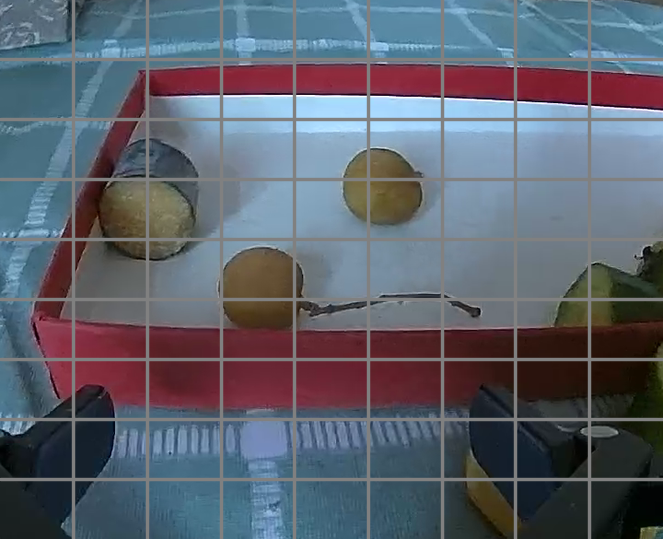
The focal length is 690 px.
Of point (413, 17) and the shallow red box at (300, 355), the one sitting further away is point (413, 17).
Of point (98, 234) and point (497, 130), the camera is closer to point (98, 234).
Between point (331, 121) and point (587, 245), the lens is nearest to point (587, 245).
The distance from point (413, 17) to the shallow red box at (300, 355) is 41.7 cm.
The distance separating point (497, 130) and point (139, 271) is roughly 20.0 cm.
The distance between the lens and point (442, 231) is 27.4 cm.
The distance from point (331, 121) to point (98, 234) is 14.4 cm.
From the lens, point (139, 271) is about 24.3 cm away.
